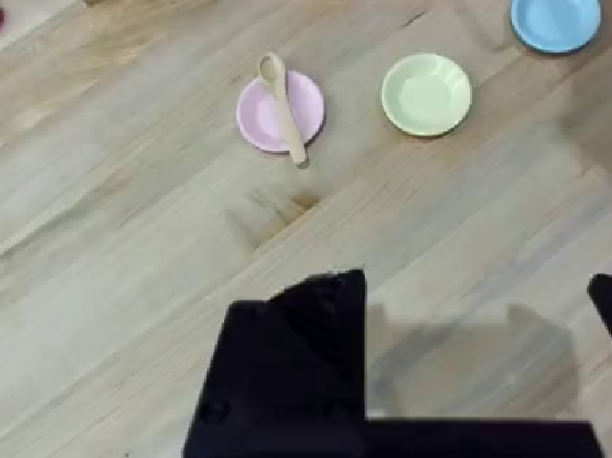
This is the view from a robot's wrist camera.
What's the range from the camera to the light-blue plate at (x=556, y=25) (cm)? -> I'd say 45.3 centimeters.
How far do you reckon the wooden spoon at (x=271, y=67) is from the light-blue plate at (x=556, y=25) (cm)? -> Looks like 26.4 centimeters.
what depth is the wooden spoon at (x=271, y=67) at
[cm] -> Looks like 46.3 centimeters.
What's the grasp width for the yellow plate at (x=427, y=83) (cm)? -> I'd say 7.8 centimeters.
Estimate how far the yellow plate at (x=427, y=83) lies from the pink plate at (x=256, y=107) in the physical scene. [cm] -> Roughly 15.6 centimeters in a straight line.
camera to the yellow plate at (x=427, y=83) distance pls
[cm] -> I'd say 44.8 centimeters.
